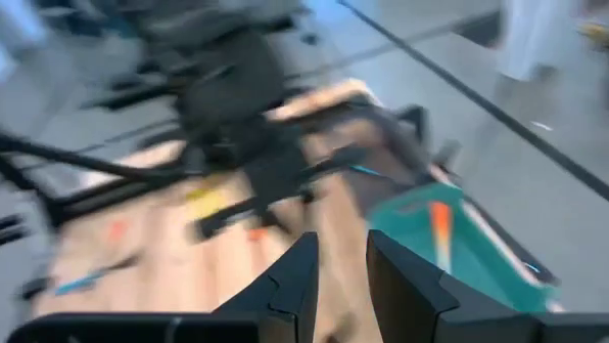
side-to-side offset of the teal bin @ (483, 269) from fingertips 21.9 centimetres right
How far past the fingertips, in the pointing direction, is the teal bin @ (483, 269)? About 28.3 centimetres
